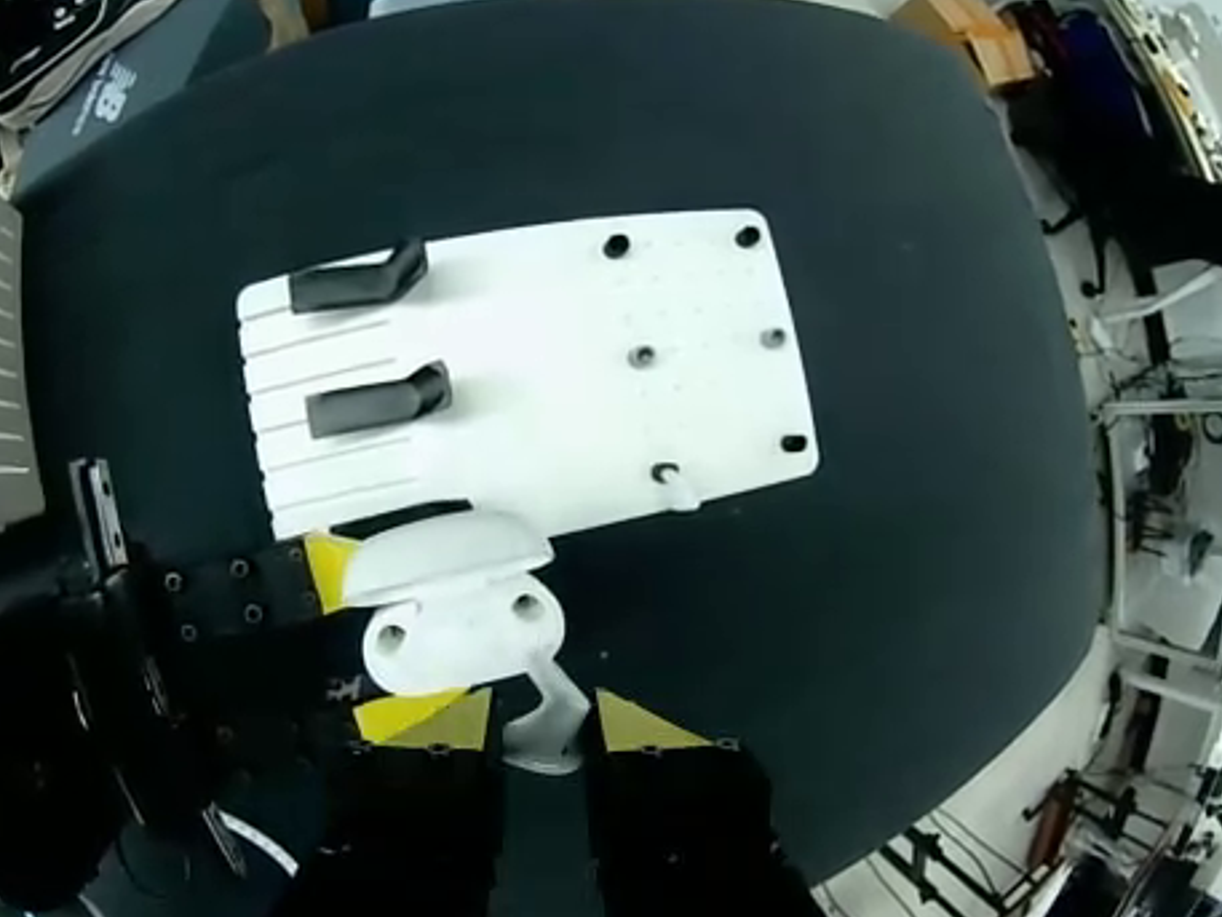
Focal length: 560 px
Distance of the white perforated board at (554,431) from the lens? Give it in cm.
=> 28.0 cm.
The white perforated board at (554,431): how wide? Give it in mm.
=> 159 mm.
